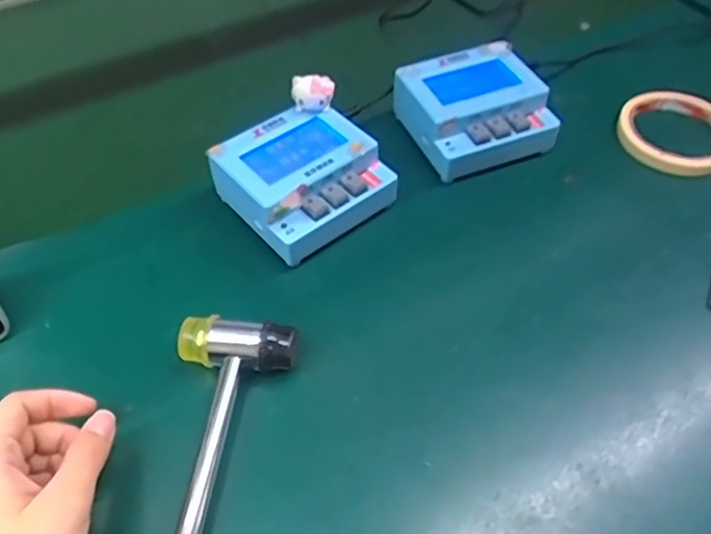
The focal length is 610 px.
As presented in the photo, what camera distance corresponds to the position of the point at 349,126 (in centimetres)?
46.0

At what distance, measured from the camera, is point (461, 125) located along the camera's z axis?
46.9 centimetres

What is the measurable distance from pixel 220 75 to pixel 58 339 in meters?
0.517

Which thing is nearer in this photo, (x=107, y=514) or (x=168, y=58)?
(x=107, y=514)

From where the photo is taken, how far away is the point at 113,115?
852 mm

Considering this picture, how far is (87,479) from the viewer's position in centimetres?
29.6

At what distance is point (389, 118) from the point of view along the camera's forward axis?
1.759 feet

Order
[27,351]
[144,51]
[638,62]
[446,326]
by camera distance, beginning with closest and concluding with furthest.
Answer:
1. [27,351]
2. [446,326]
3. [638,62]
4. [144,51]

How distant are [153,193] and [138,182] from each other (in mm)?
27

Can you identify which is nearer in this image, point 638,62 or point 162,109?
point 638,62

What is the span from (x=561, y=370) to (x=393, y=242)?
19.2 centimetres

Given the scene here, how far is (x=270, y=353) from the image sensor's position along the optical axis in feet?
1.181

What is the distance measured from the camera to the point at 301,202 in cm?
41.5

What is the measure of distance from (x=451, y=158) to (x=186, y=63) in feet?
1.629

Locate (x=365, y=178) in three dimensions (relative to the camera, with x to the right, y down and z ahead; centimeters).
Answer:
(0.7, -6.5, 45.0)

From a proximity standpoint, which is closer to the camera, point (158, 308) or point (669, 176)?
point (158, 308)

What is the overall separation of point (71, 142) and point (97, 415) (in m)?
0.632

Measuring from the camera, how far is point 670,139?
562mm

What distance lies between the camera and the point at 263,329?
36.8cm

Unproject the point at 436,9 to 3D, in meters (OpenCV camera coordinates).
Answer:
(0.089, -0.283, 0.672)

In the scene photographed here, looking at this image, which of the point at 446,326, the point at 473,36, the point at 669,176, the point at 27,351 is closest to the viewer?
the point at 27,351

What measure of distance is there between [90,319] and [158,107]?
0.526 meters

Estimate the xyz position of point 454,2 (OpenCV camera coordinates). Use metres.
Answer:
(0.111, -0.297, 0.687)
